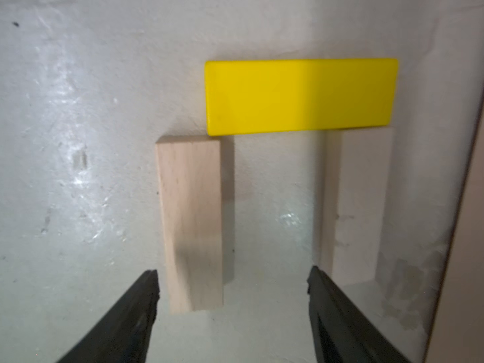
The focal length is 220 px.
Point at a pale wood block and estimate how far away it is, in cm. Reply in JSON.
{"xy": [358, 149], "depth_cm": 11.4}
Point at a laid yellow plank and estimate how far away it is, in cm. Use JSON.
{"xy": [265, 95], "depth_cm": 10.0}
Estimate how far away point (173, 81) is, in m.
0.105
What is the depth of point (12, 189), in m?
0.107
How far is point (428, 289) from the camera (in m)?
0.170
